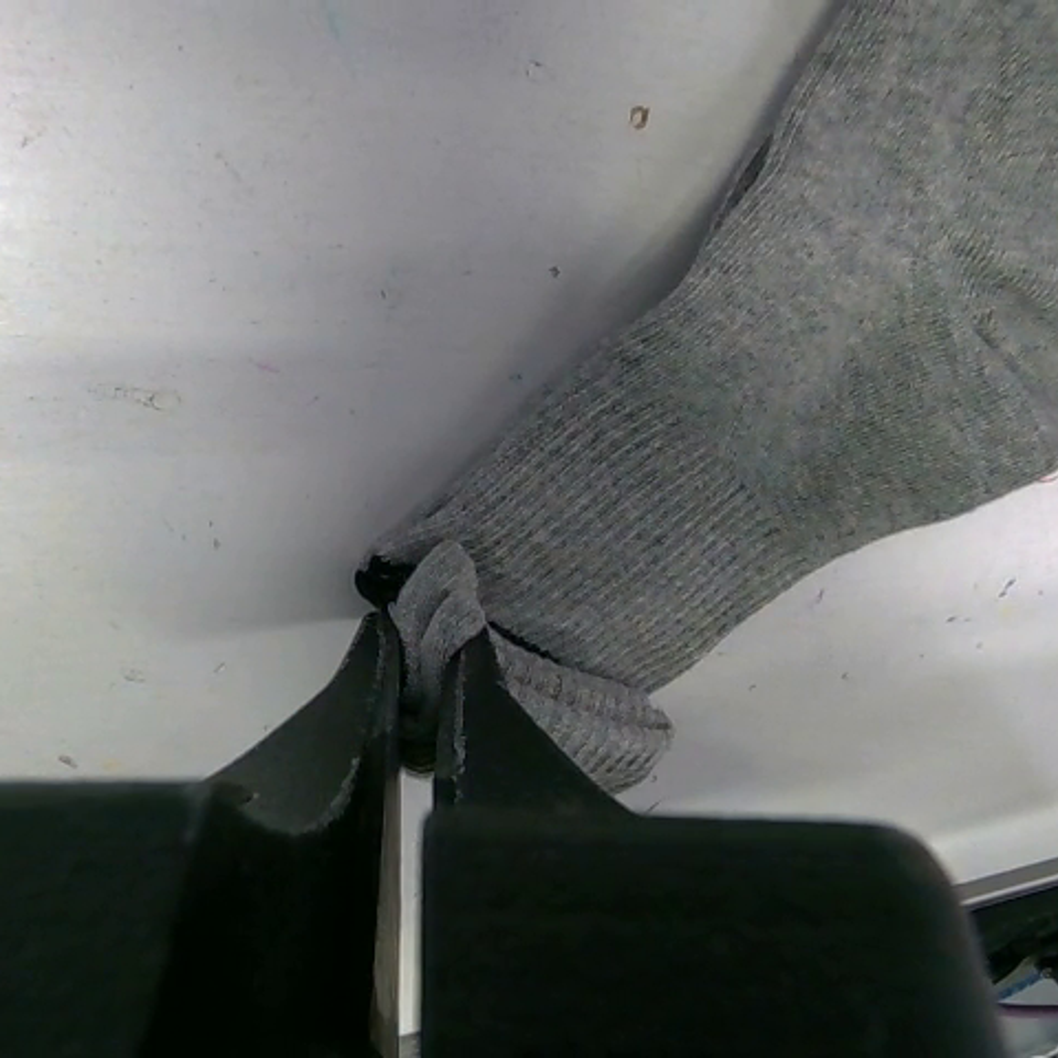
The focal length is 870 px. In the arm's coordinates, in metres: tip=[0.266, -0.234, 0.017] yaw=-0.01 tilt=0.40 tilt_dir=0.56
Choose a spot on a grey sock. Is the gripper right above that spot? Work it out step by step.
Grey sock: at (942, 276)
Spot straight below the gripper: (418, 596)
Offset right in the picture ≈ 0.086 m
Offset up in the picture ≈ 0.054 m
Picture right, in the arm's axes = (cos(yaw), sin(yaw)) = (cos(-0.01), sin(-0.01)) = (1.000, -0.010)
Picture up, in the arm's axes = (-sin(yaw), cos(yaw)) = (0.010, 1.000)
Move = offset right · picture right + offset up · picture up = 0.086 · (1.000, -0.010) + 0.054 · (0.010, 1.000) = (0.087, 0.053) m
Goal = tip + move = (0.266, -0.234) + (0.087, 0.053) = (0.353, -0.181) m
Distance to move = √(0.087² + 0.053²) = 0.102 m
Lined up (within 0.02 m)? 0.102 ≥ 0.02, so no
